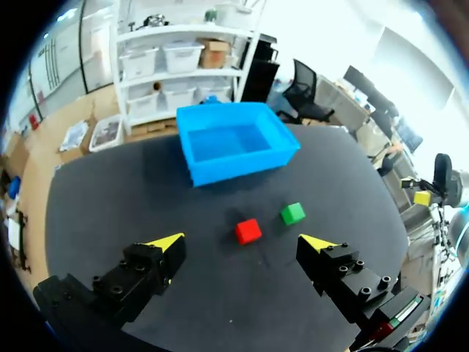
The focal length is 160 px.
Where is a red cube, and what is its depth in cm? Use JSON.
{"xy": [248, 232], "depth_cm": 22.6}
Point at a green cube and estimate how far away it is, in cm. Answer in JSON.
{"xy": [292, 214], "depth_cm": 26.1}
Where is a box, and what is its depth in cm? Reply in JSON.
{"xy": [232, 140], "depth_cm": 36.6}
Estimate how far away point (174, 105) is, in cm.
119.8
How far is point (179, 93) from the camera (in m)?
1.120
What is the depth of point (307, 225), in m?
0.287
